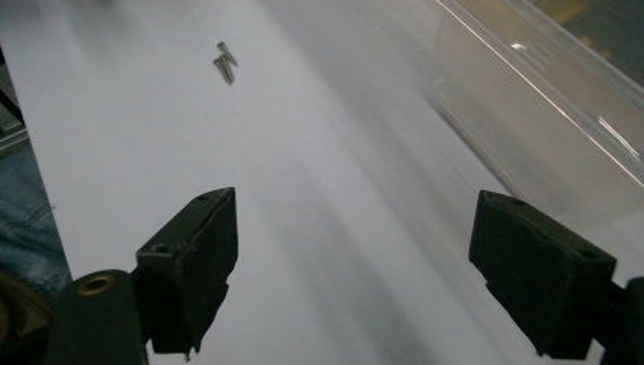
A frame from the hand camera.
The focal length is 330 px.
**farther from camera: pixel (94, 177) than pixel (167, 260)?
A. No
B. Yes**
B

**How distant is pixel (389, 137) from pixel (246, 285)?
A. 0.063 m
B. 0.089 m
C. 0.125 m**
C

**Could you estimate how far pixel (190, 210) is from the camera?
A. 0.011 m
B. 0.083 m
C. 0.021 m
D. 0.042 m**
B

